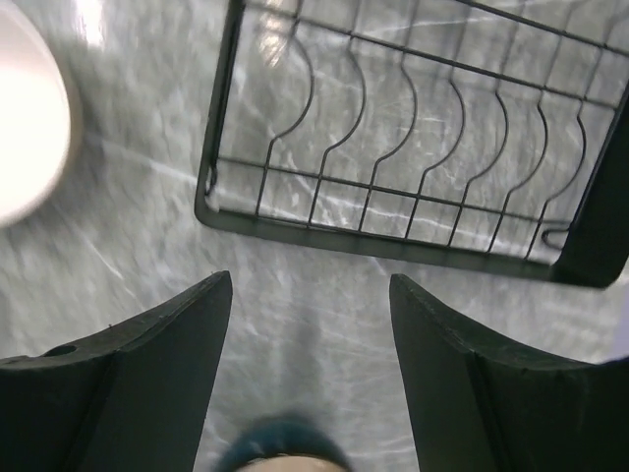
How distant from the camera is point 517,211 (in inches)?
12.50

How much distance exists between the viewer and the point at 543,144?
306 mm

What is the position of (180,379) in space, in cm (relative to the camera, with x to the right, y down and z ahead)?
(-3.6, 3.7, 9.9)

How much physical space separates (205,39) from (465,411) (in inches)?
9.95

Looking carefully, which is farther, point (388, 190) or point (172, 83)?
point (388, 190)

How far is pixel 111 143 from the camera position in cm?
24.8

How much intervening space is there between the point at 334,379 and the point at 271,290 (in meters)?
0.099

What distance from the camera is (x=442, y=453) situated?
8.5cm

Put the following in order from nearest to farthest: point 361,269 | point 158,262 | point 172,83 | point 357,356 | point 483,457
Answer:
point 483,457 → point 172,83 → point 158,262 → point 361,269 → point 357,356

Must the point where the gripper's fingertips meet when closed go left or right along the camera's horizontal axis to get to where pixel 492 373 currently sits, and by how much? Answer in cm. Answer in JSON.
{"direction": "right", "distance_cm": 3.2}

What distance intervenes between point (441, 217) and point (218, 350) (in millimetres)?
222

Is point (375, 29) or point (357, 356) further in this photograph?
point (357, 356)

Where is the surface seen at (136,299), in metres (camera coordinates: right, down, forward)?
(-0.134, 0.047, 0.277)

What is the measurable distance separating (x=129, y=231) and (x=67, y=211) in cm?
4.0

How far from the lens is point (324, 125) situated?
270mm

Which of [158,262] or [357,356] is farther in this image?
[357,356]

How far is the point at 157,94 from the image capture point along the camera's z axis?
0.807 ft

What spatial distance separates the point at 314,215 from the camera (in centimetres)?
28.6

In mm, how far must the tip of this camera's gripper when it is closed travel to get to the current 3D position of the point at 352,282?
161

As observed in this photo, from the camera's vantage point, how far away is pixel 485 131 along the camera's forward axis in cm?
29.4

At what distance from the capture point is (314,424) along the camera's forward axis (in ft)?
1.098

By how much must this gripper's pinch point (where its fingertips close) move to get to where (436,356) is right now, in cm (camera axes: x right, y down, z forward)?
(3.2, 0.9, -6.1)

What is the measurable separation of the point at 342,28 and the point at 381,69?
3.8cm

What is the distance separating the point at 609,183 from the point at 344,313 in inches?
9.61

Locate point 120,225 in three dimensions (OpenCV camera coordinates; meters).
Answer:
(-0.137, -0.006, 0.262)

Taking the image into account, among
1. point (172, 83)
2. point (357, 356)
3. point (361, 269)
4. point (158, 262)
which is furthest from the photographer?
point (357, 356)

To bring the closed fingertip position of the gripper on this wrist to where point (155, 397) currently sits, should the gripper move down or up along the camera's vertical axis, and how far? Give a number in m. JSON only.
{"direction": "down", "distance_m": 0.018}
